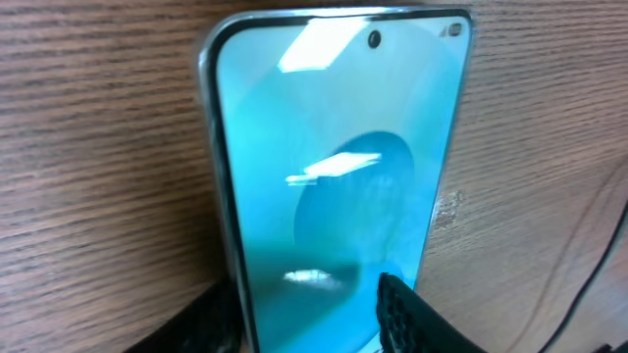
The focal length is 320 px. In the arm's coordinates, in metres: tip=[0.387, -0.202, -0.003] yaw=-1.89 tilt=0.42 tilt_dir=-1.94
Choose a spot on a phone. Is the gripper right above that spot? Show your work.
Phone: pixel (332, 81)
Spot straight below the gripper: (310, 288)
Offset right in the picture ≈ 0.006 m
Offset up in the picture ≈ 0.060 m
Picture right, in the arm's axes = (cos(yaw), sin(yaw)) = (cos(-1.89), sin(-1.89)) = (-0.314, -0.949)
Picture up, in the arm's axes = (-sin(yaw), cos(yaw)) = (0.949, -0.314)
Move = offset right × picture right + offset up × picture up = 0.006 × (-0.314, -0.949) + 0.060 × (0.949, -0.314) = (0.055, -0.025) m
New position = tip + move = (0.387, -0.202) + (0.055, -0.025) = (0.442, -0.227) m
Distance to move = √(0.055² + (-0.025)²) = 0.060 m
Lined up (within 0.02 m)? 0.060 ≥ 0.02, so no
